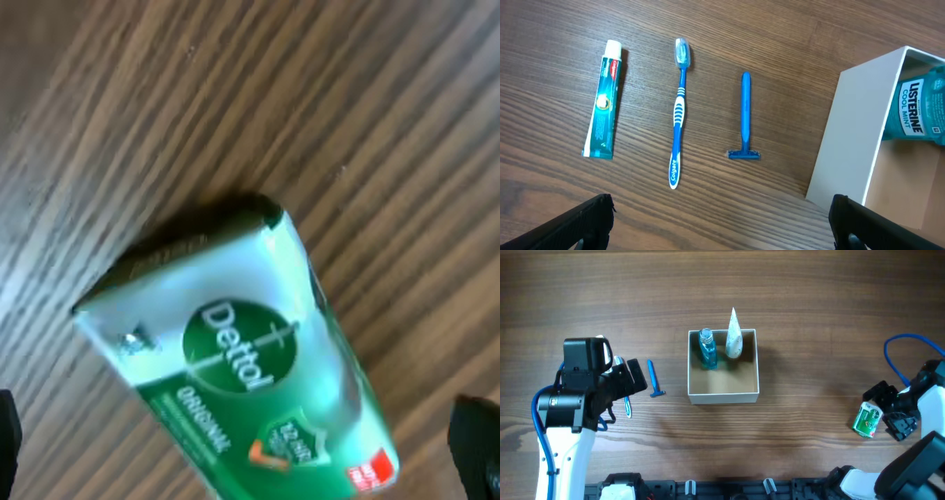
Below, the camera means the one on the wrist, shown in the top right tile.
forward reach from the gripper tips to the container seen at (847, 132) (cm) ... 15.9
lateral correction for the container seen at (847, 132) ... right
